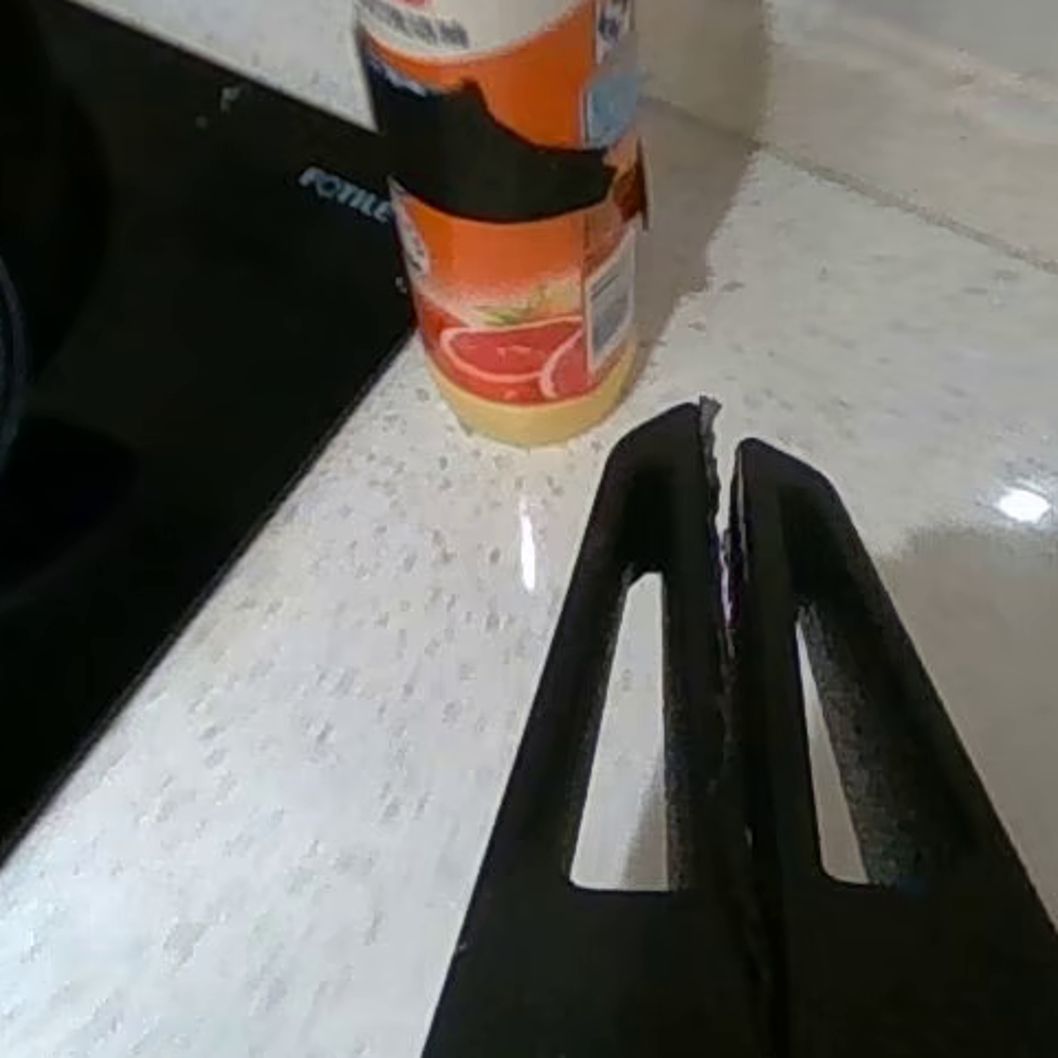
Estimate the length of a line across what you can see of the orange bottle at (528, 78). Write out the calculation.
Real span ≈ 5.2 cm
Edge pixels: (364, 81), (641, 77)
Apparent span = sqrt((641 - 364)^2 + (81 - 77)^2) = 277 px
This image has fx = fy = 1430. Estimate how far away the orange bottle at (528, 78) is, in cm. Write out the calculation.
Depth = focal length * real span / apparent span = 1430 * 5.2 / 277 = 26.8 cm
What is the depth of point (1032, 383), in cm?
36.8
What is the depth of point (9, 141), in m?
0.419
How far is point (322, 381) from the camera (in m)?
0.375
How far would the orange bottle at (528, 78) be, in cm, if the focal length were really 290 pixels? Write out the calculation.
Depth = focal length * real span / apparent span = 290 * 5.2 / 277 = 5.4 cm
